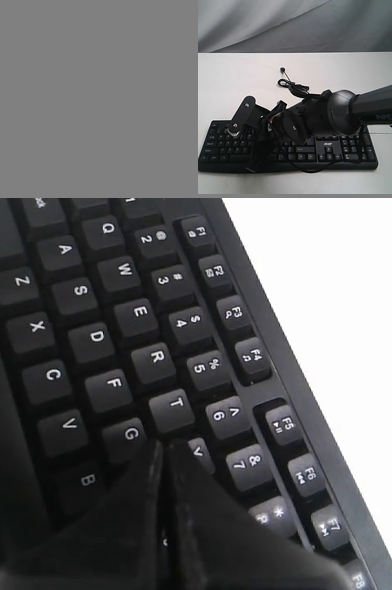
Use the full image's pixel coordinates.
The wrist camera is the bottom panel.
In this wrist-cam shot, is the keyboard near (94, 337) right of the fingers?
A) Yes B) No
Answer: B) No
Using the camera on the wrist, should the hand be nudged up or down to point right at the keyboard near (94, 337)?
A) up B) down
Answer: A) up
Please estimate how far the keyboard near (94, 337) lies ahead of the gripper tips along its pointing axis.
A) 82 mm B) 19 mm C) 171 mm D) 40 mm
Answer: D) 40 mm
